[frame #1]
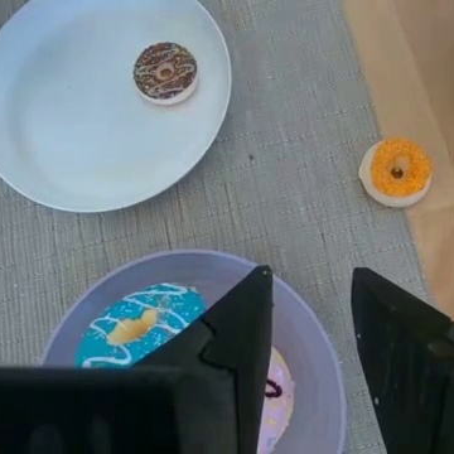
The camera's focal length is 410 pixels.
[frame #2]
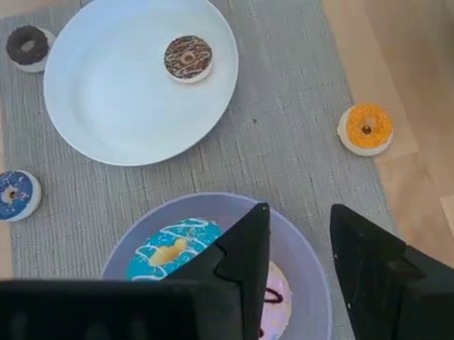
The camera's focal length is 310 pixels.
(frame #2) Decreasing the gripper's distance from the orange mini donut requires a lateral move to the right.
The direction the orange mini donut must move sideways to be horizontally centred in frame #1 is left.
